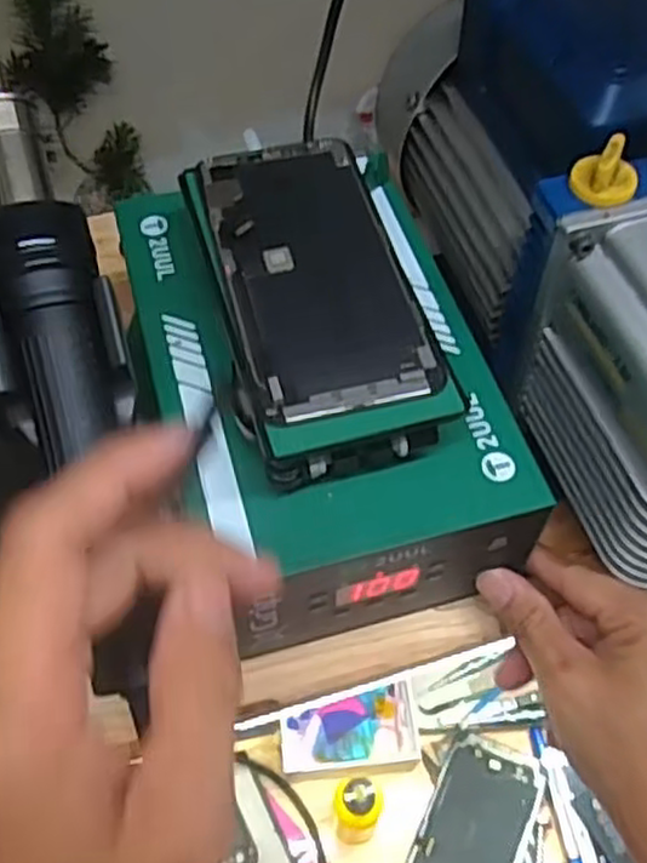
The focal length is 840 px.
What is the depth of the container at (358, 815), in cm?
59.8
